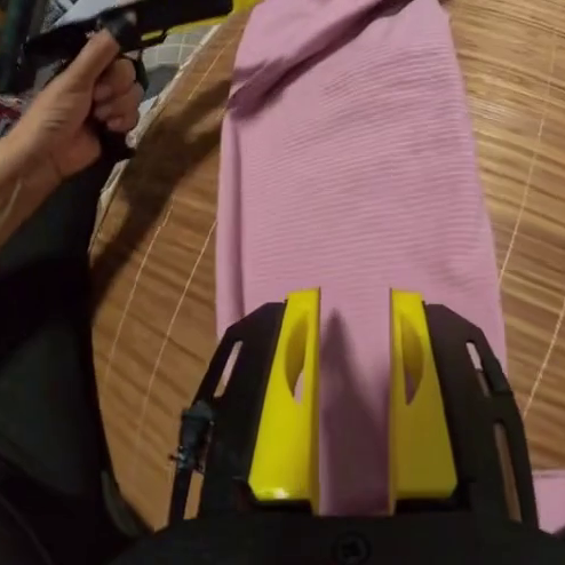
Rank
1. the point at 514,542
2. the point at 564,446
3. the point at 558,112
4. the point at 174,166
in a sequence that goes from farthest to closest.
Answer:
the point at 174,166
the point at 558,112
the point at 564,446
the point at 514,542

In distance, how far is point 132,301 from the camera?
0.35 m

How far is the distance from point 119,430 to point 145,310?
0.15 m

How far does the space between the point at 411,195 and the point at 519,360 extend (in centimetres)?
15.6

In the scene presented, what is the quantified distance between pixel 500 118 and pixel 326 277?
22.1cm

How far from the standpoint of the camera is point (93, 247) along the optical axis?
39.5cm

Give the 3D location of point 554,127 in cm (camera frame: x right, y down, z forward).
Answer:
(23.9, -15.4, 20.6)

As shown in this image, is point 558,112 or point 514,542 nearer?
point 514,542

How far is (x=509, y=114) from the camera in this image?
0.743 ft

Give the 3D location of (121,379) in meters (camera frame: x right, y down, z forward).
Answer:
(-0.188, 0.103, 0.341)

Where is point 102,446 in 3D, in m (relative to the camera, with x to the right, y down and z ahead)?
(-0.240, 0.196, 0.350)

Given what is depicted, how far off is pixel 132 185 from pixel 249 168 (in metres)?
0.18

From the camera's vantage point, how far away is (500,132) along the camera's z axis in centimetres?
22.8

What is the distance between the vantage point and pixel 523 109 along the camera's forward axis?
8.71 inches

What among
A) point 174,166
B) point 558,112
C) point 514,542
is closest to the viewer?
point 514,542

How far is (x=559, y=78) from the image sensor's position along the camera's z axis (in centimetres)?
20.9

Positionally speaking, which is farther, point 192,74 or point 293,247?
point 192,74

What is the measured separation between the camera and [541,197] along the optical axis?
0.670 feet

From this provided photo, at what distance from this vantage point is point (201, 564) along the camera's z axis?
4.2 centimetres

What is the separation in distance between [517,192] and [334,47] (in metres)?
0.24

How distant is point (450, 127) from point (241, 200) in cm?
19.6

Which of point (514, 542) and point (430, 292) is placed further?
point (430, 292)

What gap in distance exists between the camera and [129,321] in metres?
0.35
